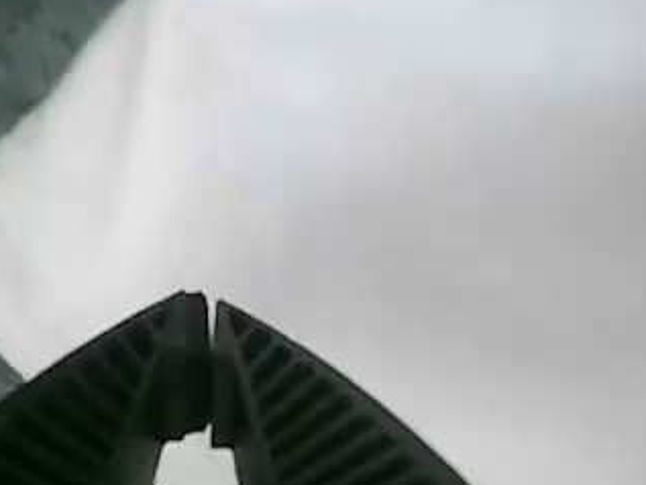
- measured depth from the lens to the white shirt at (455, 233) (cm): 17
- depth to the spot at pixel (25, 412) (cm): 10
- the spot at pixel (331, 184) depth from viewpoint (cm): 16
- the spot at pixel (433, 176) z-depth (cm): 16
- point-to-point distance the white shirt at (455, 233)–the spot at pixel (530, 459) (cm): 5
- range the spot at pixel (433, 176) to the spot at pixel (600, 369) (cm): 5
